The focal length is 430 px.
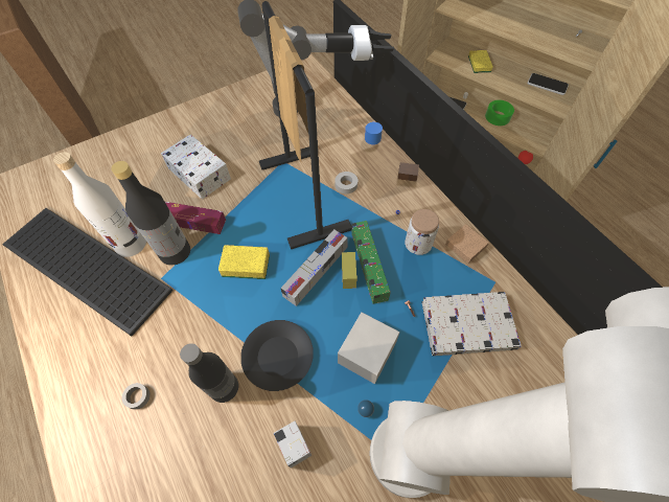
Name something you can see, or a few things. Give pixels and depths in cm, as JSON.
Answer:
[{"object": "box", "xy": [370, 263], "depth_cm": 95.9}, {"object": "cylinder", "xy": [373, 133], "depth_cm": 117.4}, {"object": "sponge", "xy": [244, 261], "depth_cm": 97.7}, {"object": "bottle", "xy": [209, 373], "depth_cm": 72.2}]

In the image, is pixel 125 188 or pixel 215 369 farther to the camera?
pixel 125 188

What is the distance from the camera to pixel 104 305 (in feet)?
3.10

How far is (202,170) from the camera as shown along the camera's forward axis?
1.08m

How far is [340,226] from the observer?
105.2 centimetres

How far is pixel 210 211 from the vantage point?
3.431 feet

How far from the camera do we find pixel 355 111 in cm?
127.7

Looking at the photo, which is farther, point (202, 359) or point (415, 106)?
point (415, 106)

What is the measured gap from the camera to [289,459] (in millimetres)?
750

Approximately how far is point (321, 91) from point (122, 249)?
744 millimetres

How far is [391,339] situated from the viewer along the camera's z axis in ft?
2.77

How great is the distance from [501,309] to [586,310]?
0.789ft

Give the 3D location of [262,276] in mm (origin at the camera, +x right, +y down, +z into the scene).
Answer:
(-164, 59, 980)

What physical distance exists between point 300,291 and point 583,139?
1.14 metres

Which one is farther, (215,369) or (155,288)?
(155,288)

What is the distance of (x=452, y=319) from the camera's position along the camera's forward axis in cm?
91.3

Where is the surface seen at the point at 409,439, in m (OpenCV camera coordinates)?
(0.111, 0.280, 0.634)

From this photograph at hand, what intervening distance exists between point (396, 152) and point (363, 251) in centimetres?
36.8
